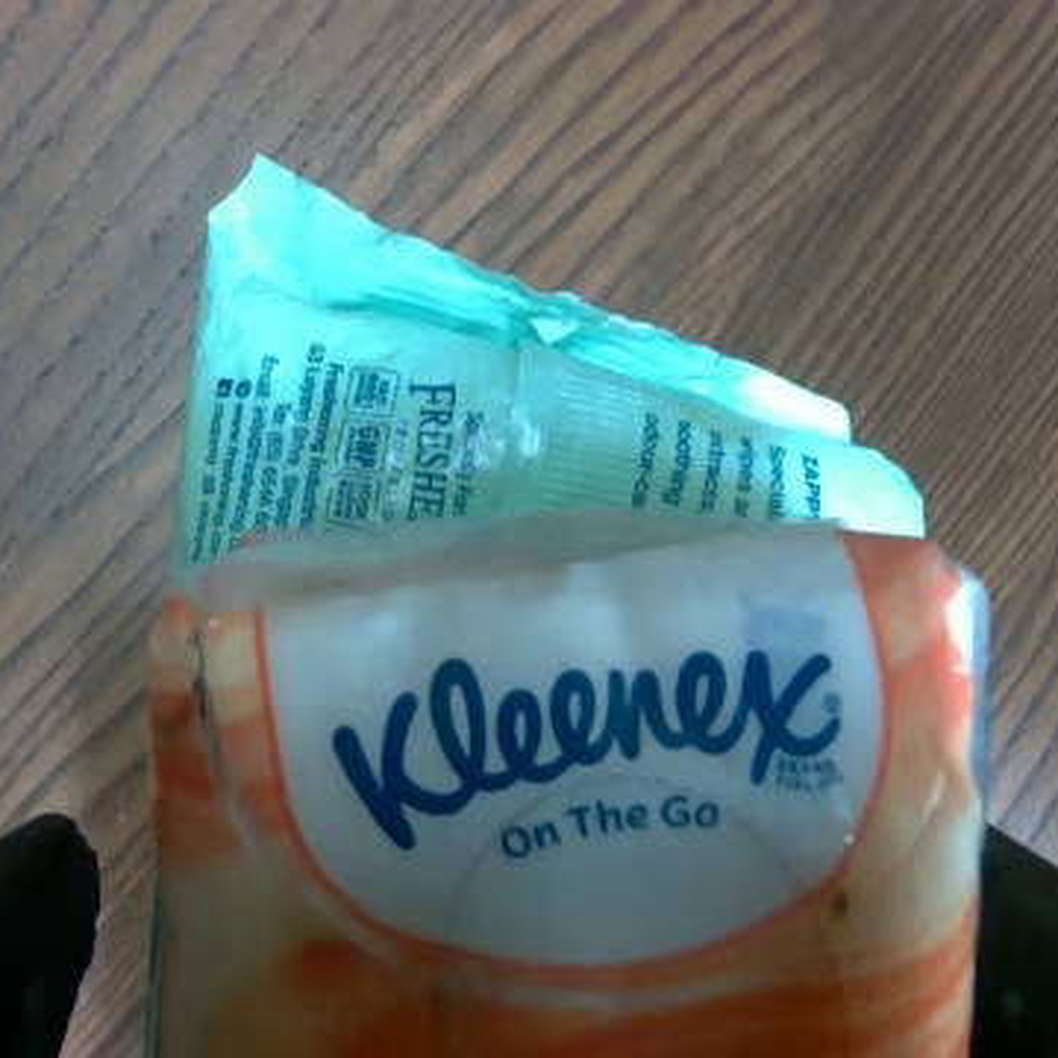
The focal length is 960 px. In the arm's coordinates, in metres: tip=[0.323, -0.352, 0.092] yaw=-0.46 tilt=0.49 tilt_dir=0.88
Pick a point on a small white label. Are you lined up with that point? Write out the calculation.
Small white label: pixel (586, 736)
Where the gripper would land: (484, 870)
Gap right in the picture ≈ 0.002 m
Gap up in the picture ≈ 0.021 m
Picture right, in the arm's axes = (cos(yaw), sin(yaw)) = (cos(-0.46), sin(-0.46)) = (0.896, -0.444)
Picture up, in the arm's axes = (-sin(yaw), cos(yaw)) = (0.444, 0.896)
Move = gap right * picture right + gap up * picture up = 0.002 * (0.896, -0.444) + 0.021 * (0.444, 0.896) = (0.011, 0.018) m
Target = tip + move = (0.323, -0.352) + (0.011, 0.018) = (0.334, -0.334) m
Length of the move = sqrt(0.011^2 + 0.018^2) = 0.021 m
Lined up (within 0.02 m)? 0.021 >= 0.02, so no
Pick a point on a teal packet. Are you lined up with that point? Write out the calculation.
Teal packet: pixel (415, 392)
Where the gripper would land: (484, 870)
Gap right in the picture ≈ -0.008 m
Gap up in the picture ≈ 0.046 m
Picture right, in the arm's axes = (cos(yaw), sin(yaw)) = (cos(-0.46), sin(-0.46)) = (0.896, -0.444)
Picture up, in the arm's axes = (-sin(yaw), cos(yaw)) = (0.444, 0.896)
Move = gap right * picture right + gap up * picture up = -0.008 * (0.896, -0.444) + 0.046 * (0.444, 0.896) = (0.013, 0.045) m
Target = tip + move = (0.323, -0.352) + (0.013, 0.045) = (0.336, -0.307) m
Length of the move = sqrt(0.013^2 + 0.045^2) = 0.047 m
Lined up (within 0.02 m)? 0.047 >= 0.02, so no
